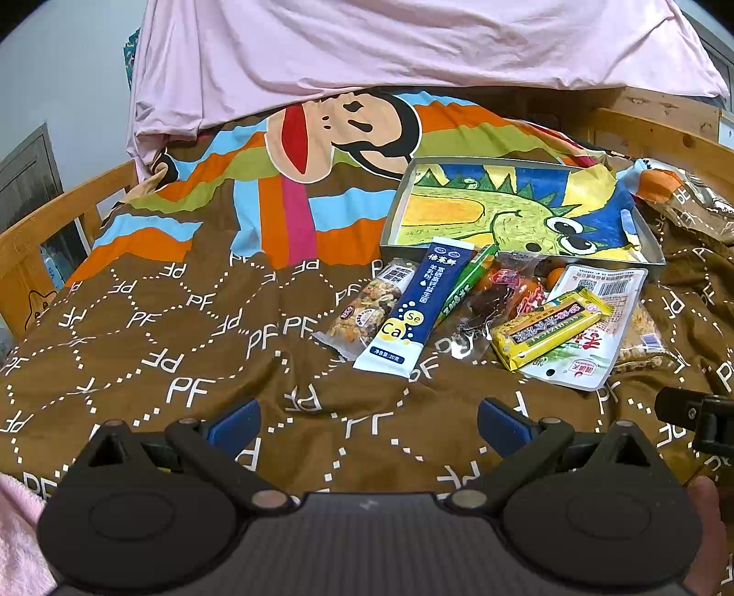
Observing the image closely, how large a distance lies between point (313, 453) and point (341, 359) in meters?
0.097

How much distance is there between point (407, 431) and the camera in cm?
19.0

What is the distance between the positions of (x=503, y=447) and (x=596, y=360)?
162mm

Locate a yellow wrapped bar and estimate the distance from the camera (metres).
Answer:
[548,328], 0.255 metres

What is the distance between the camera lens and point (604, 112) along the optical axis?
0.530 m

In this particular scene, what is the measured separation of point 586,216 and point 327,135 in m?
0.462

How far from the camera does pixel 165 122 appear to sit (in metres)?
0.588

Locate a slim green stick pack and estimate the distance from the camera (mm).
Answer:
[463, 286], 315 mm

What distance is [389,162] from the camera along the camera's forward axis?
53.6cm

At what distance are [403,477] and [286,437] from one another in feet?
0.279

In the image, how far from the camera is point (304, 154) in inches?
20.99

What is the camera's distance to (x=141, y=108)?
58.5 cm

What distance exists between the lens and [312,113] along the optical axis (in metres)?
0.590

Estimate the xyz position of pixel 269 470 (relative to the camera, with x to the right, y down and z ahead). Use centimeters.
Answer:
(-6.4, 9.6, 19.2)

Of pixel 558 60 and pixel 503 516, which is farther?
pixel 558 60

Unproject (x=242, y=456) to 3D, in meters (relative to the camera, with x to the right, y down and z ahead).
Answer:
(-0.083, 0.091, 0.199)

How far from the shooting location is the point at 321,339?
29.3 cm

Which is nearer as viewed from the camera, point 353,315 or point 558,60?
point 353,315

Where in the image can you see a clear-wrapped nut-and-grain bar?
(367, 314)

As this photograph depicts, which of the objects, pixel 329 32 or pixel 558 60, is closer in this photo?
pixel 558 60
